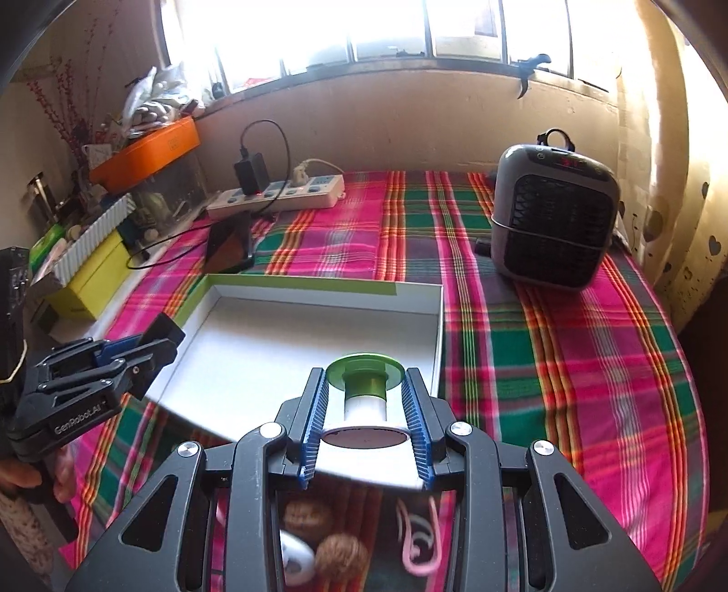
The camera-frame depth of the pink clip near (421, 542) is 11.2 centimeters.
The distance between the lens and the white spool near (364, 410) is 9.7 centimeters.
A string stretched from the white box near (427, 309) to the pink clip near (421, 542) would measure 17.7 centimeters.
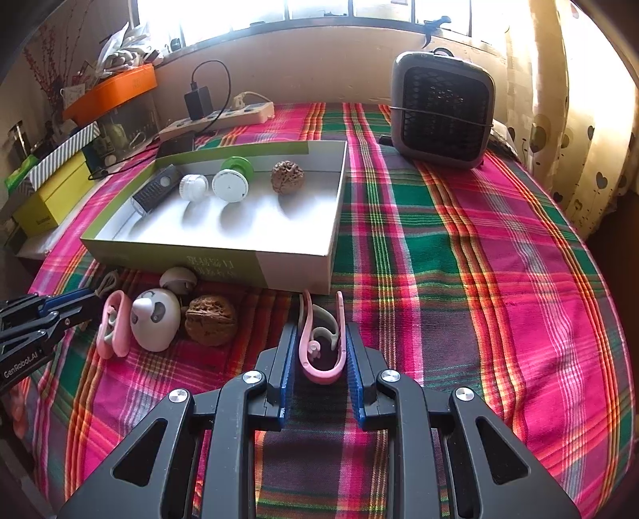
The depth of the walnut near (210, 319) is 11.7 centimeters.
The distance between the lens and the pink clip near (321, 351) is 11.7 centimeters.
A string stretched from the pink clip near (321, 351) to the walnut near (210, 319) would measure 6.0 centimeters.
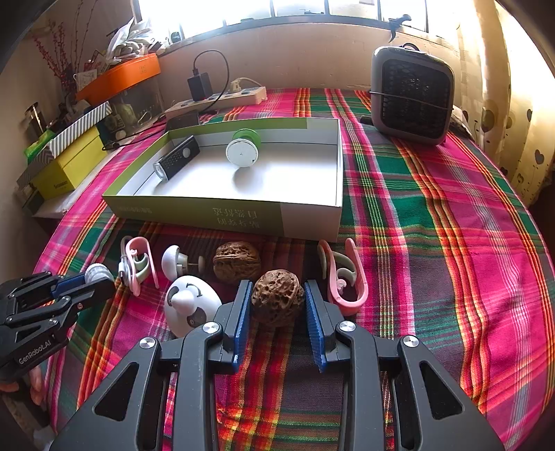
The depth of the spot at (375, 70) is 19.1 centimeters.
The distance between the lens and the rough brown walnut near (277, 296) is 10.6 centimeters.
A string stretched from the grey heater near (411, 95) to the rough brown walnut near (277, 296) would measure 27.8 centimeters.
